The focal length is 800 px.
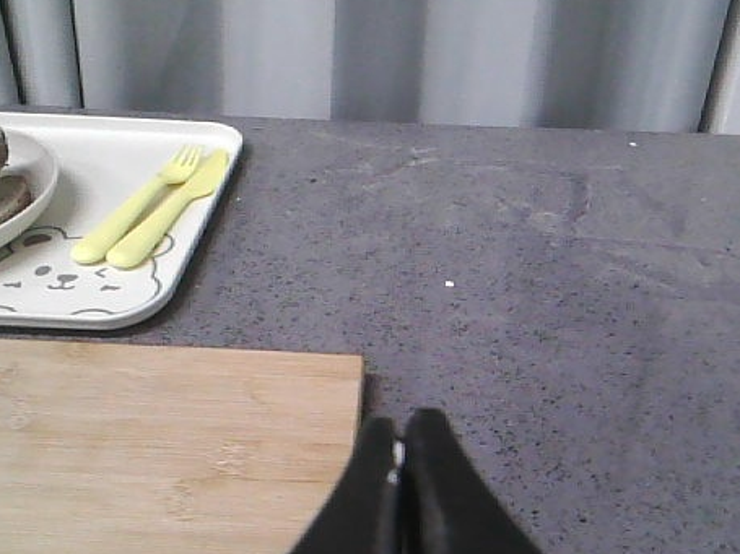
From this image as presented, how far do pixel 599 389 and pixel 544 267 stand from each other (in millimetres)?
115

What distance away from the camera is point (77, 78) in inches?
28.16

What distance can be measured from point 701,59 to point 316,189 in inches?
13.62

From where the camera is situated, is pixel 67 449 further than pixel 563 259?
No

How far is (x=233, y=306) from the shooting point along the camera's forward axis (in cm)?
47.4

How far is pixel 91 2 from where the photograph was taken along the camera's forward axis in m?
0.670

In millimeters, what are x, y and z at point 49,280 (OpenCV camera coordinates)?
(-191, 2, 488)

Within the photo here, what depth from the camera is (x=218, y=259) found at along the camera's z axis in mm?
517

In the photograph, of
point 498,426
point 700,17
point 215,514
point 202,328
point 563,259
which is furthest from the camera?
point 700,17

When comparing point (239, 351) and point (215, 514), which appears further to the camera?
point (239, 351)

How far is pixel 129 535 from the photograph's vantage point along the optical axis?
12.62 inches

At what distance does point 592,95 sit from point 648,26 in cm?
7.1

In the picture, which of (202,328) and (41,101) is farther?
(41,101)

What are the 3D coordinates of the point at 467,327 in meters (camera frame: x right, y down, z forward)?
(0.056, 0.029, 0.460)

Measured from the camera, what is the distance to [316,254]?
1.713 ft

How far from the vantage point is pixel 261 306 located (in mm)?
474

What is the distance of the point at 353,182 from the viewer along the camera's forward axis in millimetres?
608

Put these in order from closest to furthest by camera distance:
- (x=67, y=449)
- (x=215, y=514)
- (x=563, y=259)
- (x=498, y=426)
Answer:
(x=215, y=514) → (x=67, y=449) → (x=498, y=426) → (x=563, y=259)

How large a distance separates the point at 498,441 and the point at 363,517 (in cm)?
31.2

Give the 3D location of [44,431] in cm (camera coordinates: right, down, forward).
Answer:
(-14.5, 6.9, 36.8)

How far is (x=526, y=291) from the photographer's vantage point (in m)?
0.490

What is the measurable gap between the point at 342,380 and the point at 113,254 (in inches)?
7.55

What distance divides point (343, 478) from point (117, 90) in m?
0.691
